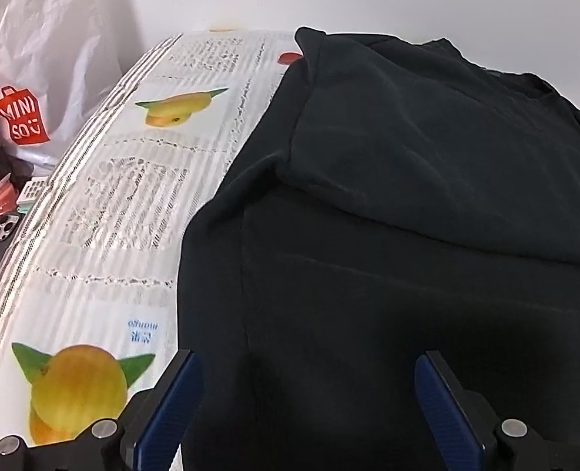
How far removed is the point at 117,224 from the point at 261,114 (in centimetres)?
15.3

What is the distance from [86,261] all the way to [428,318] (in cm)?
19.4

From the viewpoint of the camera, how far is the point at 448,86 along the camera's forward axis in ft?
1.116

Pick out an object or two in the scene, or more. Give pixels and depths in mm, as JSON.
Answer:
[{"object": "white Miniso bag", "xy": [39, 66], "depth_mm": 339}]

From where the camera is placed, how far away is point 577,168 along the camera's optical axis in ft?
0.952

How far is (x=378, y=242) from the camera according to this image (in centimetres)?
20.3

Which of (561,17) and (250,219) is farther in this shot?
(561,17)

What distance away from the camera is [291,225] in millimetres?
205

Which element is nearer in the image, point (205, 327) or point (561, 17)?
point (205, 327)

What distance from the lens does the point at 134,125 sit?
0.911ft

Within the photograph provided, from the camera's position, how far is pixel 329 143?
0.785 feet

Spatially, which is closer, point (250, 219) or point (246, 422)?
point (246, 422)

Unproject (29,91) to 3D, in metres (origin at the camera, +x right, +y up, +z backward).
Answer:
(-0.341, 0.192, -0.356)

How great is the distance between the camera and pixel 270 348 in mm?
154

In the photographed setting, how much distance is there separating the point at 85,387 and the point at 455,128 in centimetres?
32.8

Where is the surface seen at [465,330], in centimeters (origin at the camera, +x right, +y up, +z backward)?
(8.8, -4.8, -16.4)

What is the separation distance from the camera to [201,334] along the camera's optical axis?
0.153 meters

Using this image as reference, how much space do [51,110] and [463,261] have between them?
49.7 centimetres
